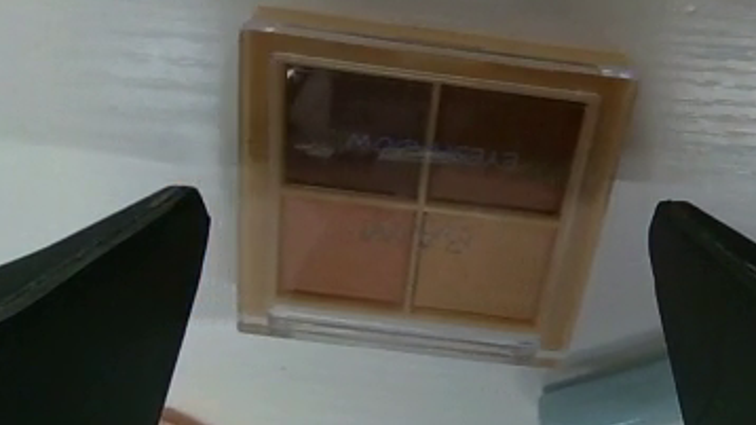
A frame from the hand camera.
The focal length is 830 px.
To slide the pale blue pencil at (x=626, y=398) away from the centre of the photo, which side of it should you push on, left or right?
=> Left
Pushing the tan four-pan palette at (x=427, y=185) over toward the pale blue pencil at (x=626, y=398): right or left, camera view?
=> Right
